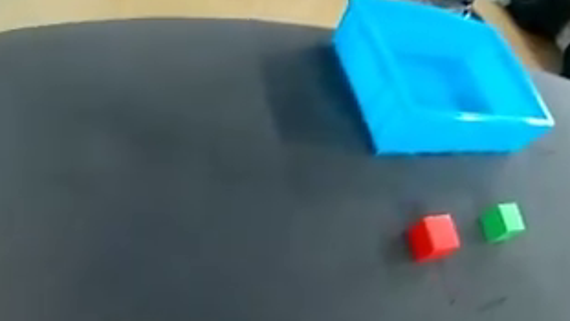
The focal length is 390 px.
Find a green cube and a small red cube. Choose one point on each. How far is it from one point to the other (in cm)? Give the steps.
Green cube: pixel (501, 222), depth ≈ 33.6 cm
Small red cube: pixel (435, 237), depth ≈ 29.8 cm
Difference across the image ≈ 8.7 cm
Depth difference = 33.6 − 29.8 = 3.8 cm
Total distance = √(difference across the image² + depth difference²) = √(8.7² + 3.8²) = 9.5 cm
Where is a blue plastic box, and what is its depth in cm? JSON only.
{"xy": [442, 96], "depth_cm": 42.3}
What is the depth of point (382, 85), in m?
0.330
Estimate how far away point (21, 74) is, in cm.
28.0
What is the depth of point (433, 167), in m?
0.369
